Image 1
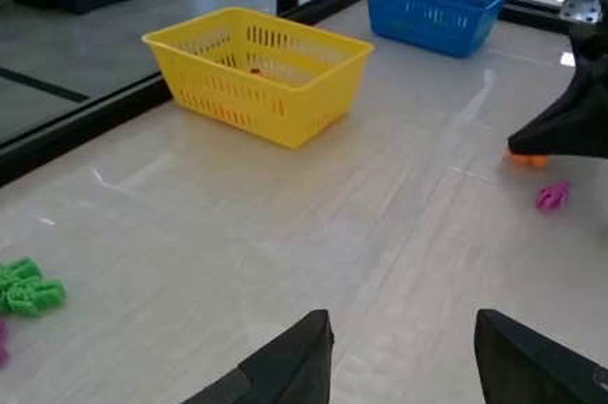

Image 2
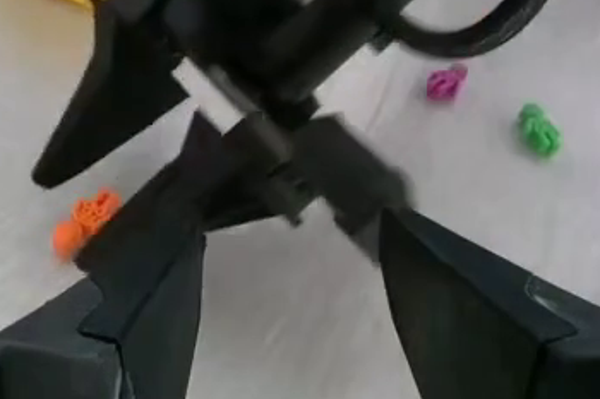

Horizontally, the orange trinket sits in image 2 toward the left.
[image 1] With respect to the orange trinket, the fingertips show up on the left side of the frame.
